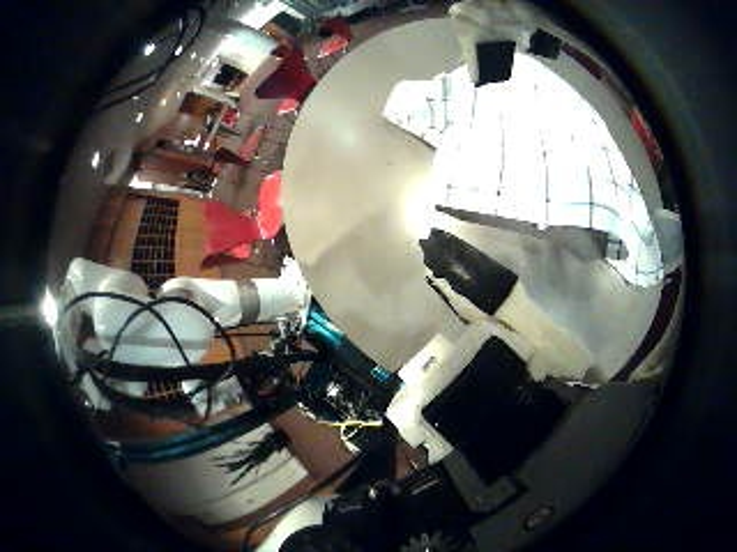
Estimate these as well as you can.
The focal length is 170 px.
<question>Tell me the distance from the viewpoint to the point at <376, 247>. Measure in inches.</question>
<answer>The point at <376, 247> sits 10.0 inches from the camera.</answer>
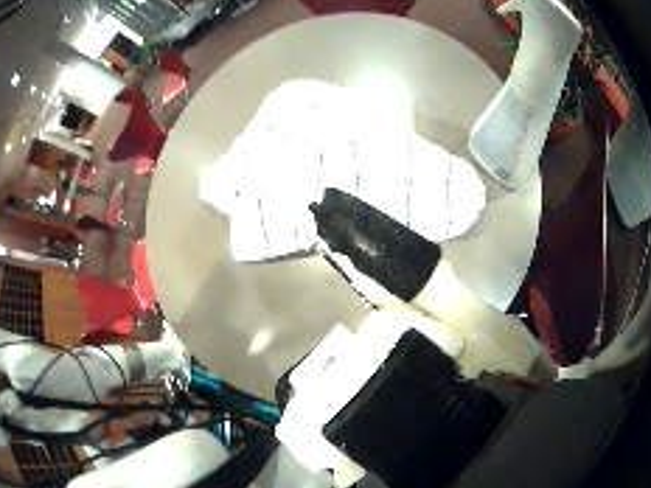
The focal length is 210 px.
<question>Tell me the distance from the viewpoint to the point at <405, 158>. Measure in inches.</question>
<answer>The point at <405, 158> sits 11.4 inches from the camera.</answer>
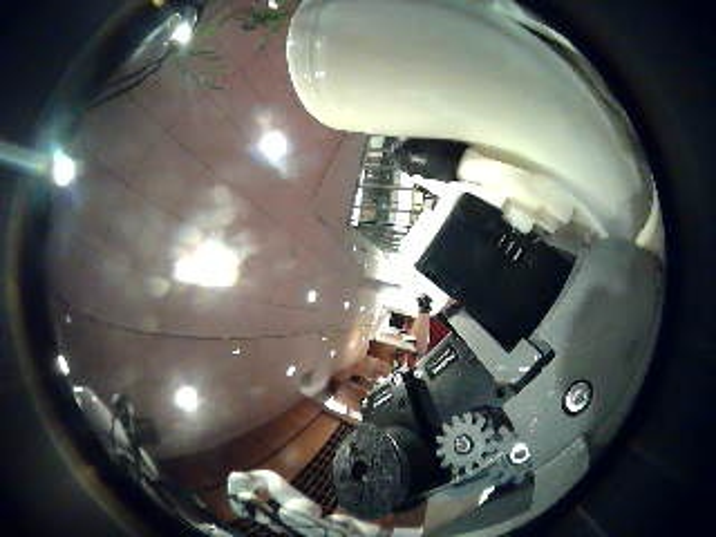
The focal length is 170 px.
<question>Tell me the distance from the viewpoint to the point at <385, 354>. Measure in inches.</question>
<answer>The point at <385, 354> sits 229.5 inches from the camera.</answer>
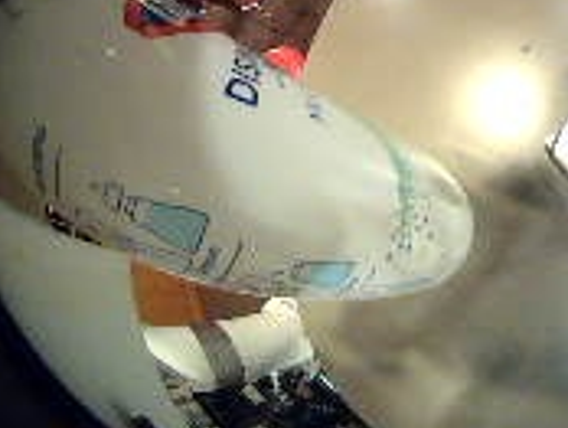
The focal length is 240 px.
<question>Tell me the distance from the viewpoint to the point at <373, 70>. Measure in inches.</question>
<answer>The point at <373, 70> sits 8.1 inches from the camera.</answer>
